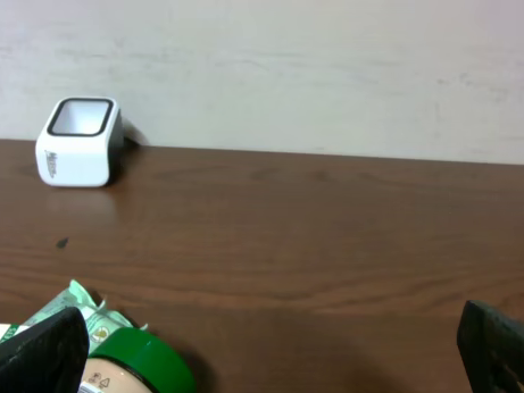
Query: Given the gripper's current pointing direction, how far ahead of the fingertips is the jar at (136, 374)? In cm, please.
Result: 6.8
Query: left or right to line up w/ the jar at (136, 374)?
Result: left
